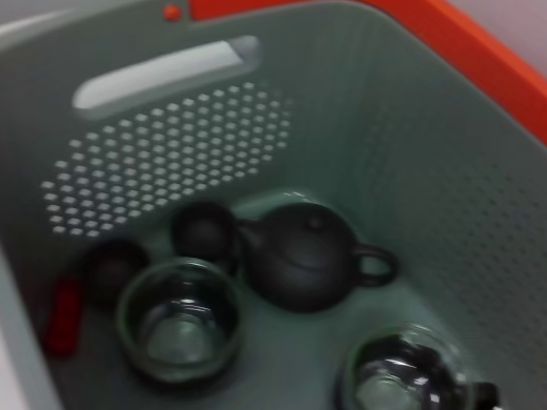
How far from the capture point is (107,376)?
15.58 inches

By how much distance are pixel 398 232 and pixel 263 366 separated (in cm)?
13.4

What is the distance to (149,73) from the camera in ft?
1.766

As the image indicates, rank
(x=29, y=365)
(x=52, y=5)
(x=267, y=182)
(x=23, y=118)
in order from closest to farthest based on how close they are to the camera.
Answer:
1. (x=29, y=365)
2. (x=23, y=118)
3. (x=267, y=182)
4. (x=52, y=5)

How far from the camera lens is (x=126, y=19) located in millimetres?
320

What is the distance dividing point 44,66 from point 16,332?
0.132 m

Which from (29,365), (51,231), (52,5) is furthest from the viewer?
(52,5)

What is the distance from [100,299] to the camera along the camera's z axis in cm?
41.2

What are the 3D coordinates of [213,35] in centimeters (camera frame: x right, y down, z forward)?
(-3.4, -9.4, 35.8)

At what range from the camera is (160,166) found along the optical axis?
41.1 cm

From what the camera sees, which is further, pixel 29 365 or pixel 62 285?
pixel 62 285

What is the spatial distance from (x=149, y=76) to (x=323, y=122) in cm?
16.9

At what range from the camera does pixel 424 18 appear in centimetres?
37.2

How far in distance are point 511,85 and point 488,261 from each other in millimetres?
110

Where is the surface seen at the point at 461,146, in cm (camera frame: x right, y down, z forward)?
(11.0, -3.4, 37.8)

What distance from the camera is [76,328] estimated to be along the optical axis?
402mm

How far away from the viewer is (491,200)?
37.3 centimetres

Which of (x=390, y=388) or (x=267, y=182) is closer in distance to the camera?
(x=390, y=388)

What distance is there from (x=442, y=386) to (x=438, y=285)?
71 millimetres

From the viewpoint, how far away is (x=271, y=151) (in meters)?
0.468

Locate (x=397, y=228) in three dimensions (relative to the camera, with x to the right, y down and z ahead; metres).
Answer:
(0.088, 0.017, 0.454)

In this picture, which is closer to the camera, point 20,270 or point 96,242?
point 20,270

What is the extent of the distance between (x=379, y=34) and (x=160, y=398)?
26.2 cm
